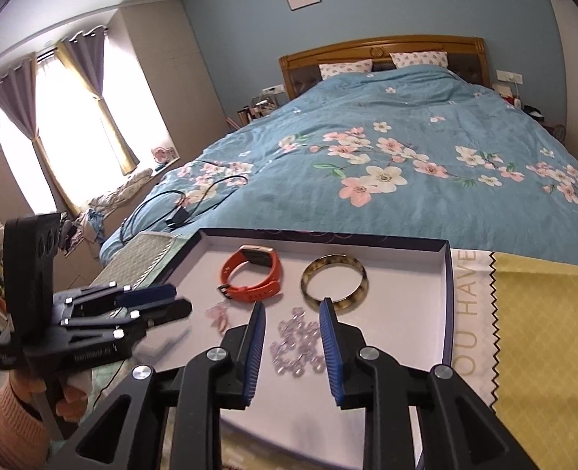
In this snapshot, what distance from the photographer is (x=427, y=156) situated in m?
0.550

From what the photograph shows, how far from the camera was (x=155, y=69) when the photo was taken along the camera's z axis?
1780 millimetres

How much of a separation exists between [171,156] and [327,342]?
8.662ft

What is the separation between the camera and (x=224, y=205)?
553 millimetres

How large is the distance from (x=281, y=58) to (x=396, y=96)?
1346mm

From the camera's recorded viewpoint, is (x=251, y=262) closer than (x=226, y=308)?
No

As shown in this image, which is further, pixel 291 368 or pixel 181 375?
pixel 291 368

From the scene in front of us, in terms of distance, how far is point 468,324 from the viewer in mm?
150

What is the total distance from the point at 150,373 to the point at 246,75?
2.783m

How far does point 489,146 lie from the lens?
21.23 inches

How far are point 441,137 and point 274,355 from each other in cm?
78.9

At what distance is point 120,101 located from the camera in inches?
70.97

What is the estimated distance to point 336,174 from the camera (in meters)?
0.492

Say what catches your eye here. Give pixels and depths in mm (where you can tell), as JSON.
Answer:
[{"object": "black charger cable", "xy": [180, 210]}, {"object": "clear bead bracelet", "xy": [296, 349]}, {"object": "tortoiseshell bangle", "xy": [334, 283]}, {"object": "orange watch", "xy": [255, 276]}, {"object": "blue floral bed", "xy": [391, 161], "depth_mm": 517}, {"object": "thin cord", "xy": [219, 317]}]

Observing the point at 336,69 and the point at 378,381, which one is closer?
the point at 378,381

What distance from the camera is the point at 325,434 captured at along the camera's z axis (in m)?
0.124

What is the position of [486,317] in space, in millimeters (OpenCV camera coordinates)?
(160, 64, 146)

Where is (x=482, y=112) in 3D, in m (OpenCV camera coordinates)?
(0.848, -0.556, 0.748)
